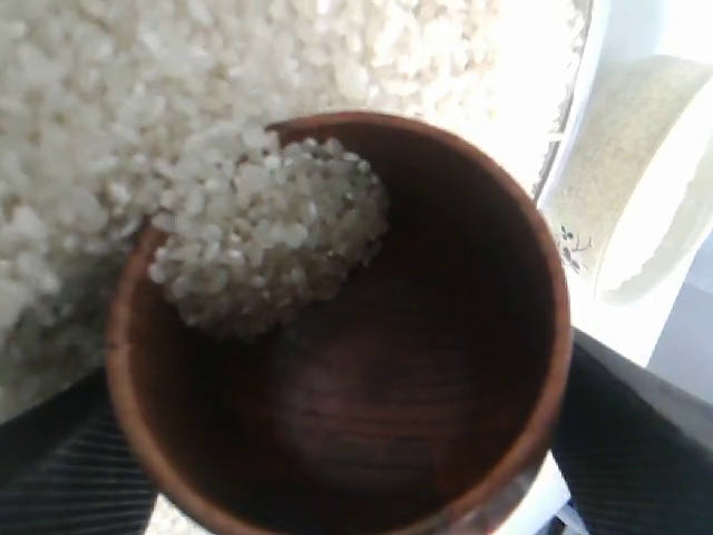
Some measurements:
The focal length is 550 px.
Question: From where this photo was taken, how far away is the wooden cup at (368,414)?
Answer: around 0.119 metres

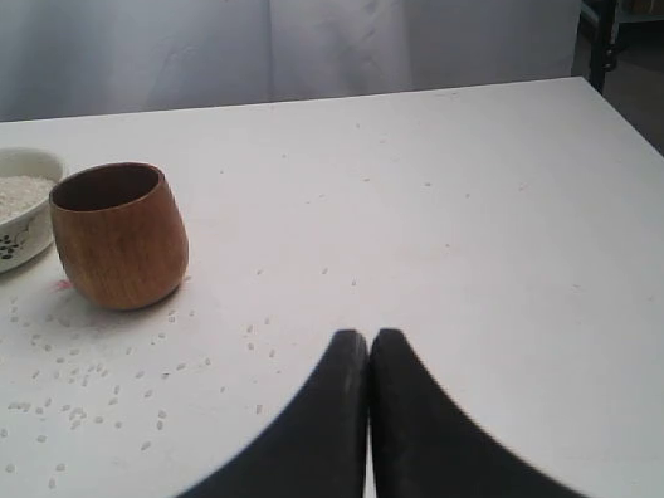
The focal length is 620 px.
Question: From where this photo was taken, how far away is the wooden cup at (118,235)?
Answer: around 0.352 metres

